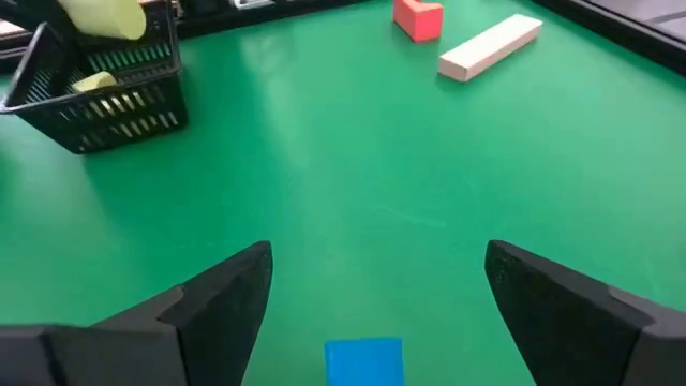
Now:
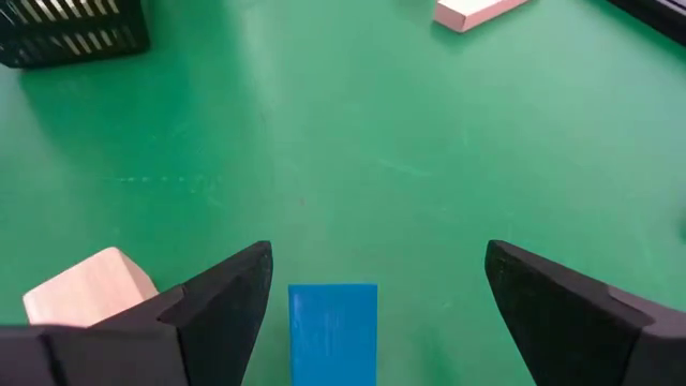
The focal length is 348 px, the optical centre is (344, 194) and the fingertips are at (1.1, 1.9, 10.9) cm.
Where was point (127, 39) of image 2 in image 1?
[169, 118]
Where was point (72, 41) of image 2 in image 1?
[126, 127]
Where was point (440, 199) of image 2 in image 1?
[455, 248]
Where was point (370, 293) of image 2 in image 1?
[396, 346]
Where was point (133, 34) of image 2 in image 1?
[174, 114]
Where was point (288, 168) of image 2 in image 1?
[316, 228]
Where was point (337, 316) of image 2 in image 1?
[367, 369]
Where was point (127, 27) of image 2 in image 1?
[169, 110]
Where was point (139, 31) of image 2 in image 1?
[179, 111]
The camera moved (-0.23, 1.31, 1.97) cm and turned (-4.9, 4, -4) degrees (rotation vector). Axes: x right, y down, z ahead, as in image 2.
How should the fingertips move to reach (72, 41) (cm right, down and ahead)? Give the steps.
In image 1: (126, 127)
Lens distortion: small
Corrected for the turn = (126, 127) rotated by (4.9, -4, 4) degrees = (92, 74)
Parallax in y = 74 - 41 = 33 px
Pixels from centre = 74 - 194 = -120 px
Depth = (focal length * move down - pixels from centre * move ahead) / parallax = (348 * 1.31 - (-120) * 1.97) / 33 = (455.88 - (-236.4)) / 33 = 692.28 / 33 = 21.0 cm
Right of the camera ≈ -16.7 cm
Down from the camera ≈ -9.4 cm
From the fingertips = (right, down, depth) - fingertips = (-16.7, -9.4, 21.0) - (1.1, 1.9, 10.9) = (-17.8, -11.3, 10.1) cm
Would closing now pinch that exact spot? no
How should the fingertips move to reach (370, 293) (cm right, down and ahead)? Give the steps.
In image 1: (396, 346)
Lens distortion: small
Corrected for the turn = (396, 346) rotated by (4.9, -4, 4) degrees = (361, 313)
Parallax in y = 313 - 293 = 20 px
Pixels from centre = 313 - 194 = 119 px
Depth = (focal length * move down - pixels from centre * move ahead) / parallax = (348 * 1.31 - 119 * 1.97) / 20 = (455.88 - 234.43) / 20 = 221.45 / 20 = 11.1 cm
Right of the camera = (x - centre x) * depth / focal length = (370 - 344) * 11.1 / 348 = 0.8 cm
Down from the camera = (y - centre y) * depth / focal length = (293 - 194) * 11.1 / 348 = 3.2 cm
From the fingertips = (right, down, depth) - fingertips = (0.8, 3.2, 11.1) - (1.1, 1.9, 10.9) = (-0.3, 1.3, 0.2) cm
Would closing now pinch that exact spot? maybe
